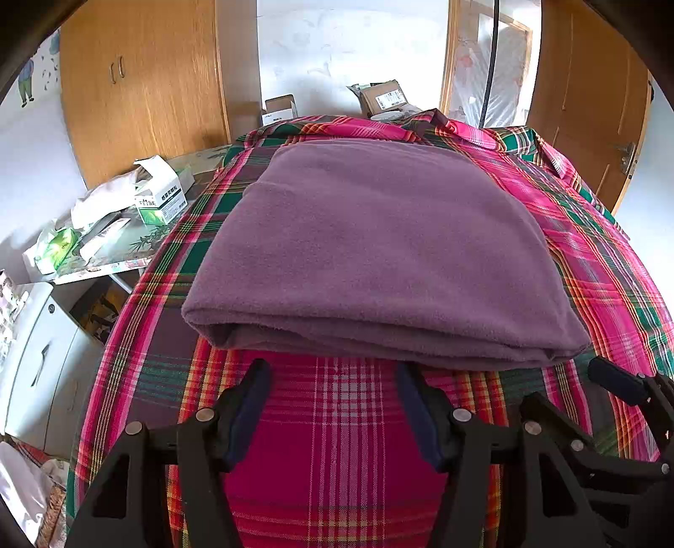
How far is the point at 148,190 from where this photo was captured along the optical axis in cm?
37.2

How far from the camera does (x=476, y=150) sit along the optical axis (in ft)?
1.236

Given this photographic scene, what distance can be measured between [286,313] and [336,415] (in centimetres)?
5.5

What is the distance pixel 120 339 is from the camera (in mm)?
127

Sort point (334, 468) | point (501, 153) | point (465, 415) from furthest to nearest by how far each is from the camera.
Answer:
point (501, 153) → point (334, 468) → point (465, 415)

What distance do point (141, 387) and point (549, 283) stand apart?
253mm

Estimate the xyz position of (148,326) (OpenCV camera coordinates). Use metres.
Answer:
(-0.121, 0.020, 0.136)

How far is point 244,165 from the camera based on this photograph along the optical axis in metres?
0.277

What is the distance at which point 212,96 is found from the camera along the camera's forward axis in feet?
1.929

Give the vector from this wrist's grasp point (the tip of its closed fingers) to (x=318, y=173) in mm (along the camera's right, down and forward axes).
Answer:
(-10, -113, 21)

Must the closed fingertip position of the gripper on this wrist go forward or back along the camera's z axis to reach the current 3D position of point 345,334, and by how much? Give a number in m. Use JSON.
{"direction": "back", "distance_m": 0.032}

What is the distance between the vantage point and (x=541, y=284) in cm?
12.0

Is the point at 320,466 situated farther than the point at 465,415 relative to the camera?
Yes

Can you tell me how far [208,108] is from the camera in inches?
24.36

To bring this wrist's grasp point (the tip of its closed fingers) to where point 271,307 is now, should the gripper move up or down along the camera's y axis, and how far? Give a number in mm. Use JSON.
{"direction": "up", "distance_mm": 31}

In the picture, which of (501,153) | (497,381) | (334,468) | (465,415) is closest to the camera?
(465,415)

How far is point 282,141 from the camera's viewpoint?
349 mm

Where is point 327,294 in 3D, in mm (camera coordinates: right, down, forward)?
(-3, 0, 96)

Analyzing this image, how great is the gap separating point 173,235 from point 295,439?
195mm

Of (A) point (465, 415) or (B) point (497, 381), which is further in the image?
(B) point (497, 381)

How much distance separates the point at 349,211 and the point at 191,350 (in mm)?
116

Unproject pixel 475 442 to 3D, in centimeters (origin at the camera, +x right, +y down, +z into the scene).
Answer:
(4.3, 4.4, 6.0)

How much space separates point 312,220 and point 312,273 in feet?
0.111

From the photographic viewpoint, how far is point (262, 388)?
0.332 feet

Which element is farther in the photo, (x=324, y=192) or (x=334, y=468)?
(x=324, y=192)

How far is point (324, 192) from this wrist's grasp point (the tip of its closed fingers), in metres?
0.093

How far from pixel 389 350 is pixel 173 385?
0.114 meters
